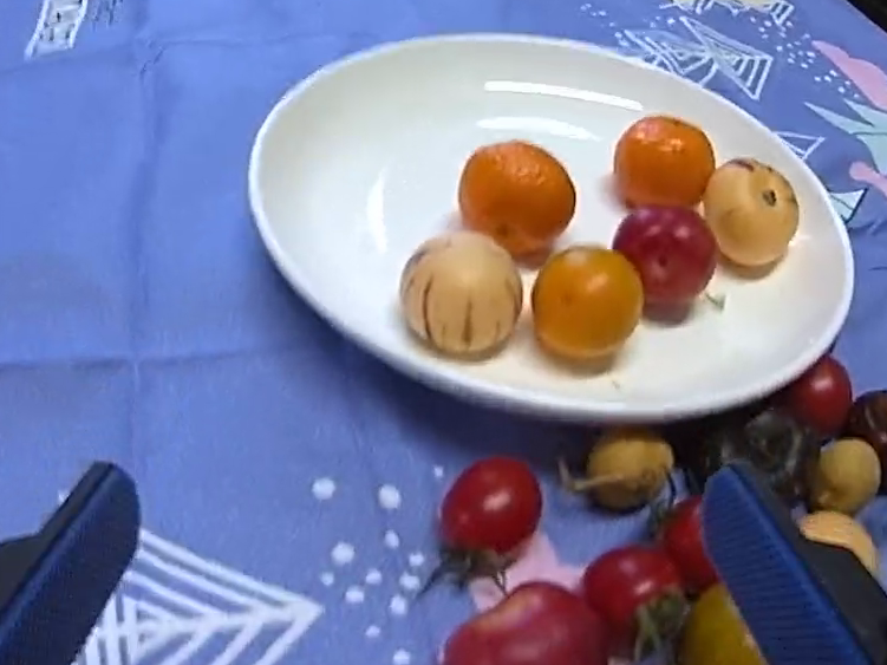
Sweeping your gaze up the frame from its lower edge, which would you notice first, the large red fruit at pixel (526, 659) or the orange-yellow fruit at pixel (587, 301)?
the large red fruit

Is the claim 'the orange-yellow fruit at pixel (587, 301) is not on the right side of the photo' correct?
no

A robot must reject the incorrect claim about distance to the camera. Which does it reject: the large red fruit at pixel (526, 659) is nearer or the orange-yellow fruit at pixel (587, 301) is nearer?
the orange-yellow fruit is nearer

